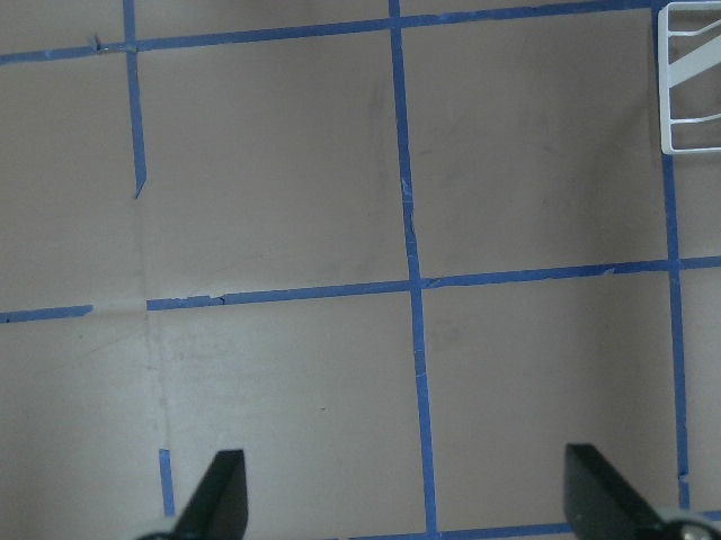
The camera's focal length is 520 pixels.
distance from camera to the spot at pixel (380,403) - 48.9 centimetres
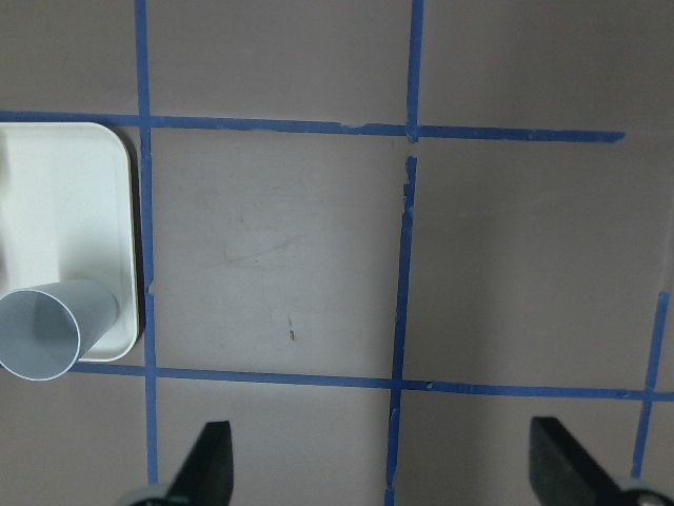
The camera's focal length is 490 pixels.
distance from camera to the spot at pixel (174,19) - 42.2 centimetres
